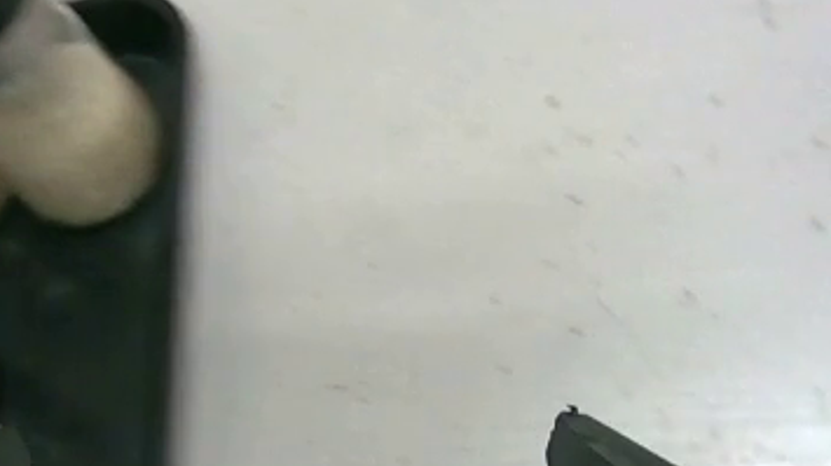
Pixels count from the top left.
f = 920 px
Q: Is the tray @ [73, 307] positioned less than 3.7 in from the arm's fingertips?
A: no
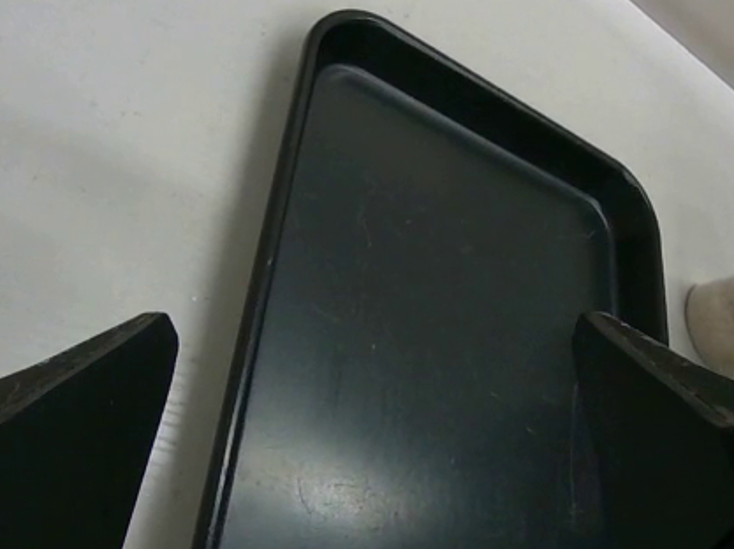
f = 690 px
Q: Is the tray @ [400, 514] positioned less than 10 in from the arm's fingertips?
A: yes
